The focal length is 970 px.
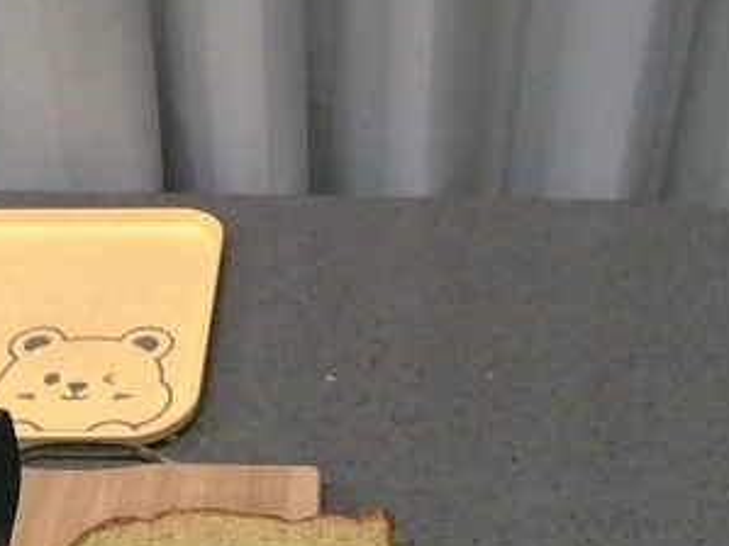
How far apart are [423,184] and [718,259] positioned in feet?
0.708

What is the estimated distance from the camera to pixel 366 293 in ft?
2.063

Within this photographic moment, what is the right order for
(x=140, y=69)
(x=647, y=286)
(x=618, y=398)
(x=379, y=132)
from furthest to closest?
1. (x=379, y=132)
2. (x=140, y=69)
3. (x=647, y=286)
4. (x=618, y=398)

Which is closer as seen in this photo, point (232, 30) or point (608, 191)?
point (232, 30)

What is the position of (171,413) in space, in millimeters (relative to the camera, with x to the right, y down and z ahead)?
(-104, 75, 524)

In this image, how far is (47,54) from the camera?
0.661 metres

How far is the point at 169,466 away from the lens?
473mm

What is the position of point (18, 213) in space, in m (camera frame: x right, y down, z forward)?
(-0.248, -0.043, 0.684)

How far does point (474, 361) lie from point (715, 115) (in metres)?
0.312

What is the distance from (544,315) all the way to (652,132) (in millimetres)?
208

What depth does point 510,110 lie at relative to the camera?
74.4 cm

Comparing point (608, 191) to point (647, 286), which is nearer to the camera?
point (647, 286)

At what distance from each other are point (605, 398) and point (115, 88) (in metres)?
0.395

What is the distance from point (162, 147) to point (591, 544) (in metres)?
0.443

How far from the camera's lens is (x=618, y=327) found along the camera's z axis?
0.604 meters

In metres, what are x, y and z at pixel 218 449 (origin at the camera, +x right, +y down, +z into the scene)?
(-0.076, 0.091, 0.507)

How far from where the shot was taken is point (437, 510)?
0.476 metres

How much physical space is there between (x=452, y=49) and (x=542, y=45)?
2.75 inches

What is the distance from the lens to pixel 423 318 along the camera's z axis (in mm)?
606

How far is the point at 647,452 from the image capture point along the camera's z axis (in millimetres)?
512

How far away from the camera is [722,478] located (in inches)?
19.64

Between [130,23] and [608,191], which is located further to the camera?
[608,191]

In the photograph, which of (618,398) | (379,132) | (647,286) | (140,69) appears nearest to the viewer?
(618,398)
